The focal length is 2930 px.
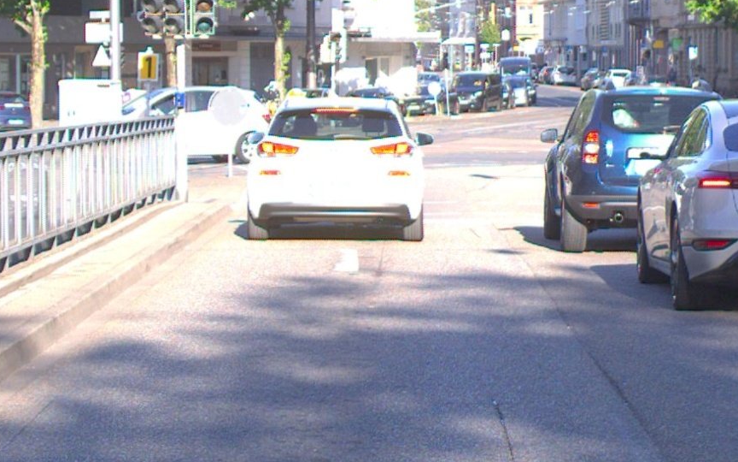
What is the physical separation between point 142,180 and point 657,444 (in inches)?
638

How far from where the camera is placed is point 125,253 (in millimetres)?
24089

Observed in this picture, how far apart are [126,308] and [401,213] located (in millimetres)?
9266

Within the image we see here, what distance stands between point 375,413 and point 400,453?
147cm

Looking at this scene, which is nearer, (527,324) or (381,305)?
(527,324)

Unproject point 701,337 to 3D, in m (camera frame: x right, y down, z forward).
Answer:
(2.09, 0.66, 18.44)

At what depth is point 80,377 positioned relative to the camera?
15.5 m

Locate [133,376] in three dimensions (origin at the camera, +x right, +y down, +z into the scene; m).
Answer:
(-1.24, 0.76, 15.51)

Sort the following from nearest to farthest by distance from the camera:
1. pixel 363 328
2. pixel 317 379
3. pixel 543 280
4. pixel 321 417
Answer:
pixel 321 417
pixel 317 379
pixel 363 328
pixel 543 280

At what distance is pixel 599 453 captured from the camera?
1254 centimetres

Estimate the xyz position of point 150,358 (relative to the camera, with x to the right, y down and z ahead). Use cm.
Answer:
(-123, 71, 1661)

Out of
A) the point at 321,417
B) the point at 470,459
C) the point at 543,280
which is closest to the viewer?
the point at 470,459

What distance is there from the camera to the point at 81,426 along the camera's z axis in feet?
43.9

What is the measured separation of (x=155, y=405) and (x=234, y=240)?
15.2 m

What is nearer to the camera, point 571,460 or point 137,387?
point 571,460

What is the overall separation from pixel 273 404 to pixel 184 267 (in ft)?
35.5

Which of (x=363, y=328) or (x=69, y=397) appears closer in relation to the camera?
(x=69, y=397)

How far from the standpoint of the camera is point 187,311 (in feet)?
65.5

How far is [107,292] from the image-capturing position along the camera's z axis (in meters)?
19.9

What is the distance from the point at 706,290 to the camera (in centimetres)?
2033

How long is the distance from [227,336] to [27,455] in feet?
18.6

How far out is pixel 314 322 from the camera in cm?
1919

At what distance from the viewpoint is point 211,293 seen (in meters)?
21.7
